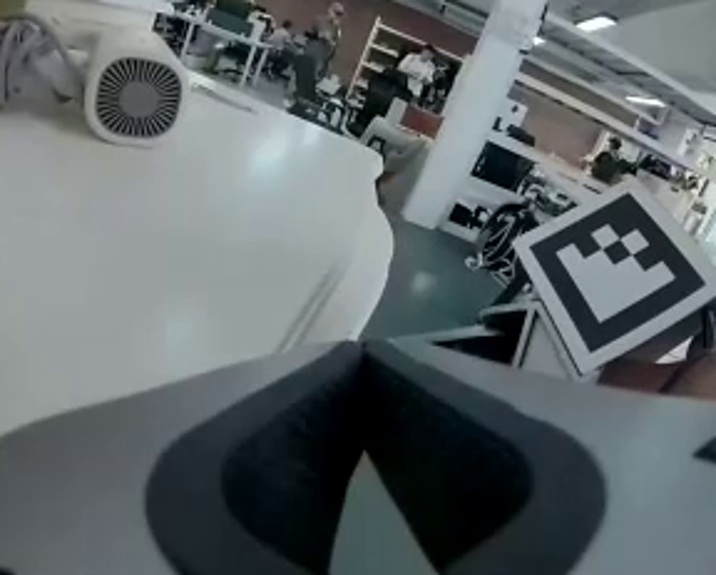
Is the separation between pixel (463, 38) and the camera under 1000 mm? True or false? -> False.
What distance separates pixel (413, 250) from pixel (302, 200)? (in mm) -> About 1908 mm.
Roughly how much farther back than pixel (302, 200) is pixel (252, 125)? (in mm) -> About 86 mm.
i need the depth for pixel (197, 120)
(in mm) -> About 308 mm.
